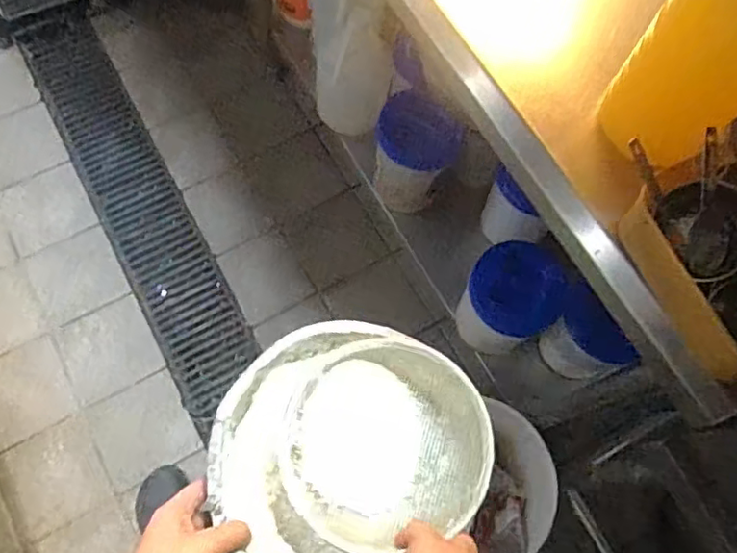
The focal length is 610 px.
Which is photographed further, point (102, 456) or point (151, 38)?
point (151, 38)

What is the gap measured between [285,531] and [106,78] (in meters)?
1.54

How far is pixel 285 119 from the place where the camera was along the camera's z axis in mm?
1611

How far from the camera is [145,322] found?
148.2 cm

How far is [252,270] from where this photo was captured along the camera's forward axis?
153.0 cm

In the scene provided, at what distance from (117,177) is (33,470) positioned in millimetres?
743

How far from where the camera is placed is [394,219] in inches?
52.85

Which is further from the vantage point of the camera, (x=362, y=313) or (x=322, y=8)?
(x=362, y=313)

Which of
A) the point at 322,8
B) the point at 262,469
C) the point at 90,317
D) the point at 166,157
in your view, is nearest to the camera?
the point at 262,469

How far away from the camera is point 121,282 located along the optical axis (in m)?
1.52

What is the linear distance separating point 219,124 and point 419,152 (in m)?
0.65

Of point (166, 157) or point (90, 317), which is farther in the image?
point (166, 157)

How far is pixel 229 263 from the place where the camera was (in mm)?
1537

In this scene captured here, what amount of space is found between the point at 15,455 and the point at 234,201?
0.77 metres

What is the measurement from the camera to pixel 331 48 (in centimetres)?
129.1

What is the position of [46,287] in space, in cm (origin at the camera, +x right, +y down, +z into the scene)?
(-78.5, 2.6, 149.4)

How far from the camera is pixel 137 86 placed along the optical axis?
171.4 cm

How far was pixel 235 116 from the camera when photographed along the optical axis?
5.424 feet

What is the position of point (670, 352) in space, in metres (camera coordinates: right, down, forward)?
(0.280, 0.071, 0.568)

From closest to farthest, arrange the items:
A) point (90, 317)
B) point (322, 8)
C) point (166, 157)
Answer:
1. point (322, 8)
2. point (90, 317)
3. point (166, 157)

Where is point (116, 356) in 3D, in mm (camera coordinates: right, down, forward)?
(-597, 189, 1453)

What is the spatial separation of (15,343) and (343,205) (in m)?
0.85

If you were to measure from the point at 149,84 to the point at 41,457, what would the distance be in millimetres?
1010
